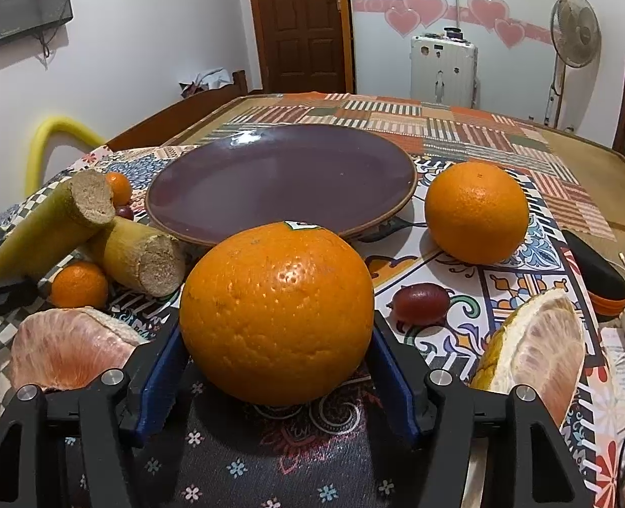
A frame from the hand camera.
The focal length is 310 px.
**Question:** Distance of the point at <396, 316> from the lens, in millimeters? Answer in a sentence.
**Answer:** From the lens, the point at <396, 316> is about 138 mm away.

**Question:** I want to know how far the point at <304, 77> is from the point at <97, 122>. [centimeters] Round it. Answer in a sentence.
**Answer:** The estimated distance from the point at <97, 122> to the point at <304, 77> is 187 cm.

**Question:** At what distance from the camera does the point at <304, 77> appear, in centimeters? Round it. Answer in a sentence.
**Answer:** The z-distance from the camera to the point at <304, 77> is 243 cm.

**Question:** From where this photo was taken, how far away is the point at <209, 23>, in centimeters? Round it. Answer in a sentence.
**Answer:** The point at <209, 23> has a depth from the camera of 176 cm.

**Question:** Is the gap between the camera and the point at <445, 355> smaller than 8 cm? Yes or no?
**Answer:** No.

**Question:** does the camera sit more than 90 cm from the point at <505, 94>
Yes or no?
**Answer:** Yes.

